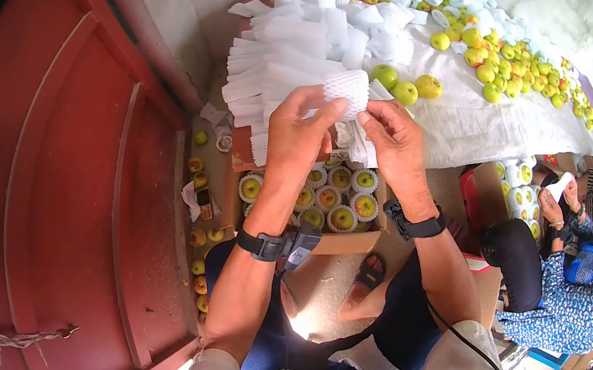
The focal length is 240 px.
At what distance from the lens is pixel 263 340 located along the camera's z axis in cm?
36.1

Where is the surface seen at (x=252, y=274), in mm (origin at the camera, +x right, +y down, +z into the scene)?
(-57, 112, 281)

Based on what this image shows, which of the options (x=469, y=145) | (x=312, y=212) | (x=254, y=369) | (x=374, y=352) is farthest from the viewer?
(x=312, y=212)

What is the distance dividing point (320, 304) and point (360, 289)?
15.8cm

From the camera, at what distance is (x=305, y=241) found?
30.0 cm

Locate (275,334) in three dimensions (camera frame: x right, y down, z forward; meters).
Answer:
(-0.042, 0.271, 0.368)

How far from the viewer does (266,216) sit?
0.866 feet

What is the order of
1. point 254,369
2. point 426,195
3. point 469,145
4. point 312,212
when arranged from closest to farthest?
point 426,195 < point 254,369 < point 469,145 < point 312,212

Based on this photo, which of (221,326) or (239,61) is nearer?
(221,326)

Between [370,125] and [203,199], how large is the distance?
724 millimetres

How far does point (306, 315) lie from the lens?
0.752 metres

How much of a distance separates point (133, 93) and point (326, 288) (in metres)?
0.921

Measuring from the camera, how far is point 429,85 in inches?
18.48

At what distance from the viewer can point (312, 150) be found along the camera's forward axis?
0.849 feet

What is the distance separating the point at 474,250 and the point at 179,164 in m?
1.263

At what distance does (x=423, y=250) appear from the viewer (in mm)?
302

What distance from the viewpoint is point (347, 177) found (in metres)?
0.692

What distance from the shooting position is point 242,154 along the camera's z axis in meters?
0.481

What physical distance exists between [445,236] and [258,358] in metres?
0.388

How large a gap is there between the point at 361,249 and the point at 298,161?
0.459m

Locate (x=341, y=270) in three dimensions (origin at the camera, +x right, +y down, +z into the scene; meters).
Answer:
(0.156, 0.303, 0.790)

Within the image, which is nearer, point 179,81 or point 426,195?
point 426,195

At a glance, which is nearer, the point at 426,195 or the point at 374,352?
the point at 426,195
